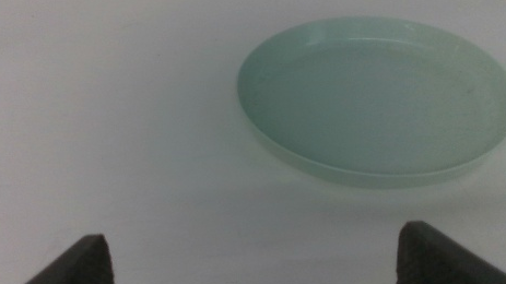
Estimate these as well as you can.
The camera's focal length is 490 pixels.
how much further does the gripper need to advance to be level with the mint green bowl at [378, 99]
24.5 cm

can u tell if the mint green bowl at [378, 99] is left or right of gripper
Right

